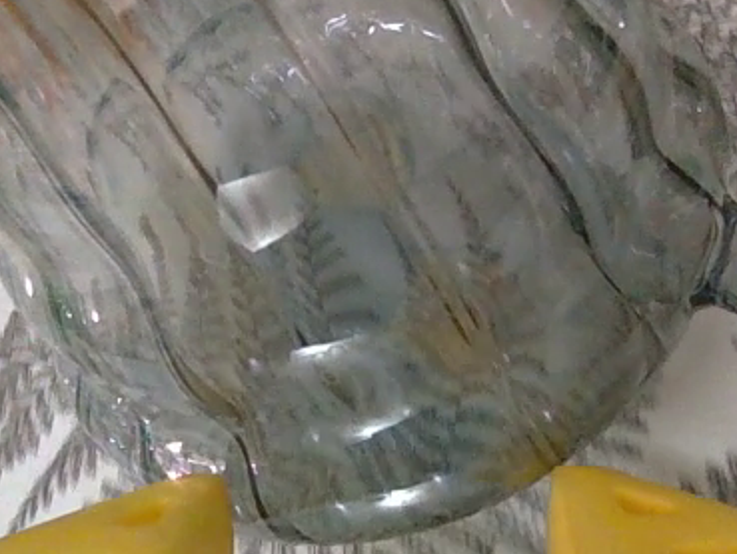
Could you estimate how far the spot at [422, 551] is from the camera? Answer in a sentence. -> The camera is separated from the spot at [422, 551] by 0.110 m.
Now find how far the spot at [644, 527] is from the spot at [226, 313]. Answer in a sentence. -> The distance separating the spot at [226, 313] and the spot at [644, 527] is roughly 0.052 m.
Please compute the straight-line distance between the spot at [646, 305] and the spot at [422, 551]. Answer in a sentence. -> Measured in 3D, the distance from the spot at [646, 305] to the spot at [422, 551] is 0.045 m.
Where along the depth axis is the spot at [192, 279], counting from the camera? Answer in a sentence. -> The photo places the spot at [192, 279] at a depth of 0.095 m.
Assess if the spot at [646, 305] is at a larger distance from the camera than the spot at [644, 527]. Yes or no? -> yes
distance camera the spot at [226, 313]
Answer in a sentence. -> The spot at [226, 313] has a depth from the camera of 0.097 m.
The spot at [500, 371] is how far from the camera? Answer in a sentence. -> The camera sees the spot at [500, 371] at a depth of 0.098 m.
